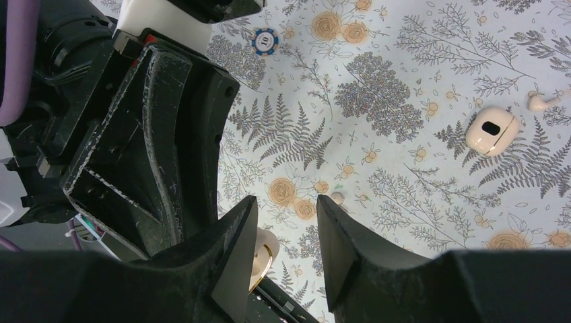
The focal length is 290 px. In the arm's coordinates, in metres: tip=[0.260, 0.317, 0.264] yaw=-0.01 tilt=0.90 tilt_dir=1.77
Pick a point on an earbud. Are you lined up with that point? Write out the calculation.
Earbud: pixel (540, 105)
Where the gripper would land if lowered straight down: (336, 177)
Error right in the image ≈ 0.233 m
Error up in the image ≈ 0.084 m
Image right, in the arm's axes = (cos(yaw), sin(yaw)) = (cos(-0.01), sin(-0.01)) = (1.000, -0.010)
Image up, in the arm's axes = (-sin(yaw), cos(yaw)) = (0.010, 1.000)
Move = error right * image right + error up * image up = 0.233 * (1.000, -0.010) + 0.084 * (0.010, 1.000) = (0.234, 0.082) m
Target = tip + move = (0.260, 0.317) + (0.234, 0.082) = (0.494, 0.399) m
Distance to move = sqrt(0.234^2 + 0.082^2) = 0.248 m
Lined up (within 0.02 m)? 0.248 >= 0.02, so no
